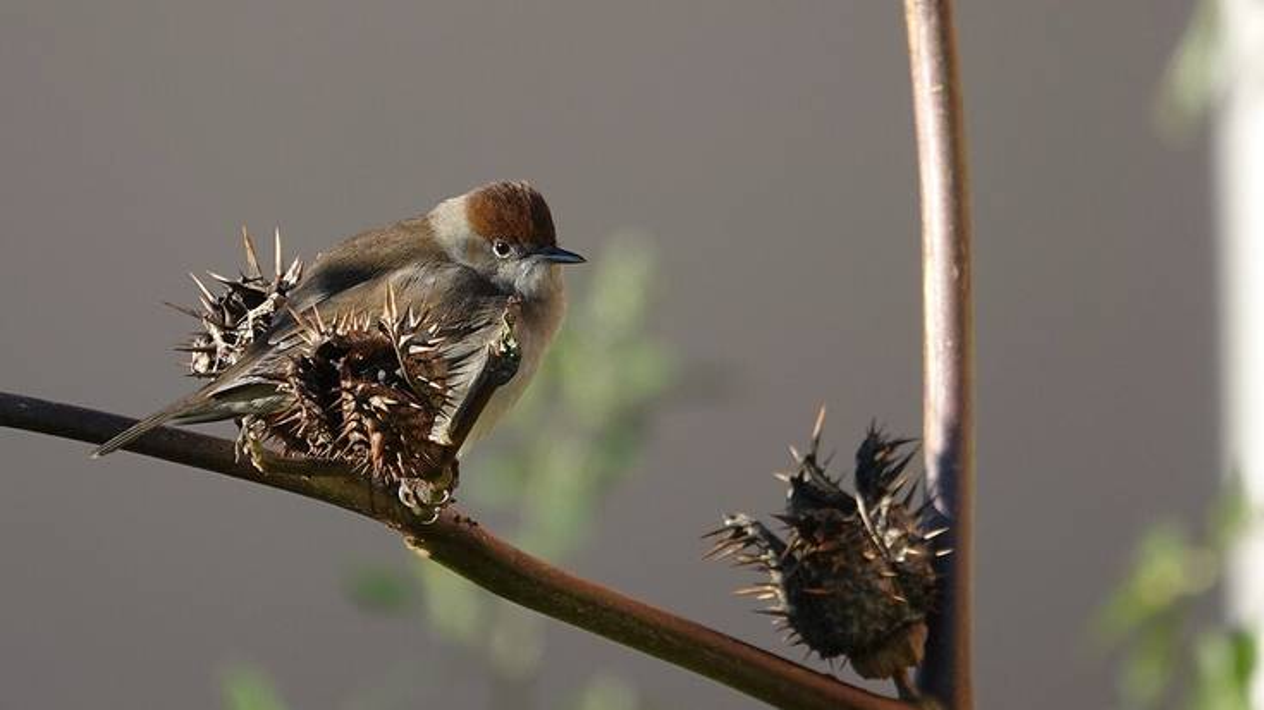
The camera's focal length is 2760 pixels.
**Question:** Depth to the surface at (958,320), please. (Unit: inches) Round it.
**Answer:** 18

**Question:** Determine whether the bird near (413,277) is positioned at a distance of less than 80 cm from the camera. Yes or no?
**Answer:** yes

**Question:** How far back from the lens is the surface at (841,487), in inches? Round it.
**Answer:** 19

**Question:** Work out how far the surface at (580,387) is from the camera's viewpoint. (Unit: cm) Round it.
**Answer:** 94

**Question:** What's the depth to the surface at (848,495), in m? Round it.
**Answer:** 0.47

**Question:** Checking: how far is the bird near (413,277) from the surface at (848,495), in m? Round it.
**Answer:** 0.20

